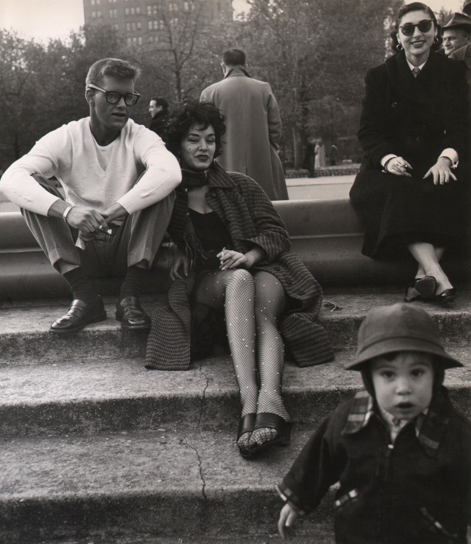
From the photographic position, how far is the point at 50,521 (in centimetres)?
278

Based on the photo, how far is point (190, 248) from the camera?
3891 millimetres

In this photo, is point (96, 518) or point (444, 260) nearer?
point (96, 518)

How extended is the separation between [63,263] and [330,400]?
170cm

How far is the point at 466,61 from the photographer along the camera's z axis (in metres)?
5.49

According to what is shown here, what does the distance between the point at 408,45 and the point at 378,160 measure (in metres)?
0.71

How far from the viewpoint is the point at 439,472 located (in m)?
1.97

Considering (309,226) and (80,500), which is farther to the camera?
(309,226)

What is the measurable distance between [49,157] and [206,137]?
0.94 m

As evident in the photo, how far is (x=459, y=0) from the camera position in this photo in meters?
5.26

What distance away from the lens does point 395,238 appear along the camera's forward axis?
420cm

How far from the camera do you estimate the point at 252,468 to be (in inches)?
115

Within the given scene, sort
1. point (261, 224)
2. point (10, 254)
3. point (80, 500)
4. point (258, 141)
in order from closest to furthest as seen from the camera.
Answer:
point (80, 500), point (261, 224), point (10, 254), point (258, 141)

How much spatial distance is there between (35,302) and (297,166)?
29.4 m

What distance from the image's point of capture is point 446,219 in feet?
13.6

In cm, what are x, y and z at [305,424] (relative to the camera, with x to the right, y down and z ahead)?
(33, 71, 331)

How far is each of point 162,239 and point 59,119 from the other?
28757 millimetres

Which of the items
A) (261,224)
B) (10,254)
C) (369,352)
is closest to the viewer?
(369,352)

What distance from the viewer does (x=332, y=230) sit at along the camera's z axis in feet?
15.3

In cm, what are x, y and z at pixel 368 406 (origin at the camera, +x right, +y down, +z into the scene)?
(39, 39, 206)

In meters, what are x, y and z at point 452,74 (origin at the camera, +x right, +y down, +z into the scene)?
(1.32, -1.20, 4.34)

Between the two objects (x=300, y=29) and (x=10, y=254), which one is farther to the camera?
(x=300, y=29)

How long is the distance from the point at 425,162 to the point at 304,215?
837 mm
